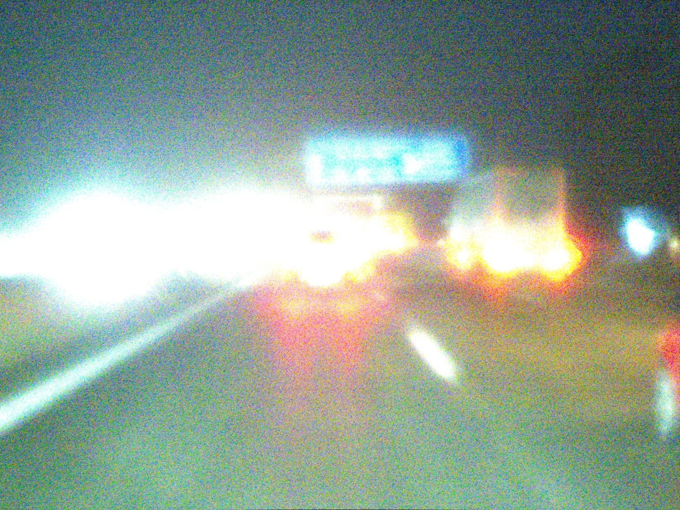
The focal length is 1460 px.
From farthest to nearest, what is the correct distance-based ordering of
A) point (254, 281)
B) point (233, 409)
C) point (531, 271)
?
1. point (531, 271)
2. point (254, 281)
3. point (233, 409)

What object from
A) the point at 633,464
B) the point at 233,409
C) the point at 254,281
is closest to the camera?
the point at 633,464

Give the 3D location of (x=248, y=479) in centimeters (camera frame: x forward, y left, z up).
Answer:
(892, 56, -136)

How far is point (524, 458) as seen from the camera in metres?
9.77

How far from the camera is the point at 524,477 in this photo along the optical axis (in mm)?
9001

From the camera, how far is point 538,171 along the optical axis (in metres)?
51.0

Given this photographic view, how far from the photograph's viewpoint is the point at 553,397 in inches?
537

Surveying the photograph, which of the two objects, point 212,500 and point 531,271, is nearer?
point 212,500

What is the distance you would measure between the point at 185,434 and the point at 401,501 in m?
3.01

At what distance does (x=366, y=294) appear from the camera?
33019mm

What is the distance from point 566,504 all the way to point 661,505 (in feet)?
1.74

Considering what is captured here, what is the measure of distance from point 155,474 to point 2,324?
748 centimetres

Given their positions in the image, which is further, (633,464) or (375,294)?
(375,294)

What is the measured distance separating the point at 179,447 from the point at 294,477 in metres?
1.42

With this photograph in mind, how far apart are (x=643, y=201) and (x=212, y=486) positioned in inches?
2134

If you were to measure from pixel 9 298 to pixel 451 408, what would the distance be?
6.49 m

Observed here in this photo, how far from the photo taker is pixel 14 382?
47.6 ft

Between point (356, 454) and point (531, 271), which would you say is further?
point (531, 271)

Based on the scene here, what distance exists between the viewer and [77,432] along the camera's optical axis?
1085 cm

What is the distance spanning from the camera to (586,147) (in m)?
51.0

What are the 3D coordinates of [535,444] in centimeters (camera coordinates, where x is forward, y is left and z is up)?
(1066, -143, -138)

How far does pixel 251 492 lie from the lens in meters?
8.58

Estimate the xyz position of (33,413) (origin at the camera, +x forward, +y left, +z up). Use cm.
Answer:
(1208, 254, -131)
